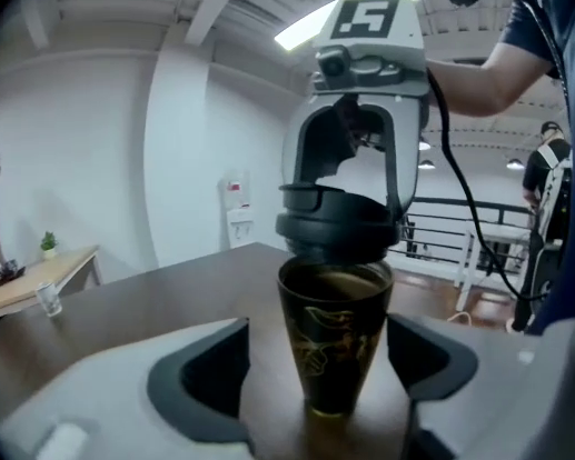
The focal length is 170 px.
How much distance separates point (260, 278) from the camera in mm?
436

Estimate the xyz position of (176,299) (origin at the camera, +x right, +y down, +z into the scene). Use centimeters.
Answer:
(-27.1, 16.3, 35.5)

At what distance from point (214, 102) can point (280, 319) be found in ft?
6.790

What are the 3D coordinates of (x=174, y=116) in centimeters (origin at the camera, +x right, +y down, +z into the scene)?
(-98.1, -95.3, 114.4)

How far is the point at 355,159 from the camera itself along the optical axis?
3275 millimetres

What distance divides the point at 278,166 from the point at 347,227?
224.9 cm

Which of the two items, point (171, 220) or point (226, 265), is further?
point (171, 220)

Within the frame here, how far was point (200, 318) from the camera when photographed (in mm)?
290

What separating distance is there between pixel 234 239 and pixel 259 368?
1556 mm

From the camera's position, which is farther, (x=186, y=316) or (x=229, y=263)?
(x=229, y=263)

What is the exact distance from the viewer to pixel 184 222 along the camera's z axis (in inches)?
54.62

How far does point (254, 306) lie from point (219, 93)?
6.898 feet

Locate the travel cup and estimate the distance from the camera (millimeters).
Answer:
(335, 332), 92 millimeters

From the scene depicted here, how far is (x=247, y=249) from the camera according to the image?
70.0 cm

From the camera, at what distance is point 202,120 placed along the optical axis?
4.307 ft

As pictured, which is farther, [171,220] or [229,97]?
[229,97]

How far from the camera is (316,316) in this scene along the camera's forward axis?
94 mm

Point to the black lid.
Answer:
[335,226]

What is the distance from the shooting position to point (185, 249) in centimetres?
141.9
